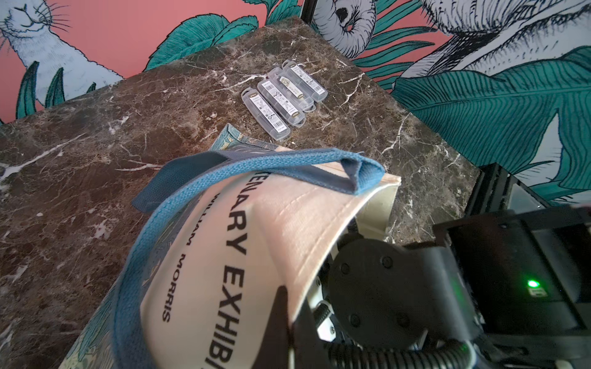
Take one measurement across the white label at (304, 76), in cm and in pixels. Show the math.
Actual span: about 10.6 cm
Endpoints: (292, 65), (323, 93)
Span in the image = sqrt((323 - 292)^2 + (93 - 65)^2) = 42 px
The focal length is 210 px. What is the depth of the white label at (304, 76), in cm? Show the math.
Distance from the camera = focal length * actual span / span in the image = 210 * 10.6 / 42 = 53.0 cm
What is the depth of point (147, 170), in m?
0.358
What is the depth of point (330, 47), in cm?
65.9
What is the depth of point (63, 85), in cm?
37.1
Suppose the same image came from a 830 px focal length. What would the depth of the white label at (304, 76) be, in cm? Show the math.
Distance from the camera = focal length * actual span / span in the image = 830 * 10.6 / 42 = 209.5 cm
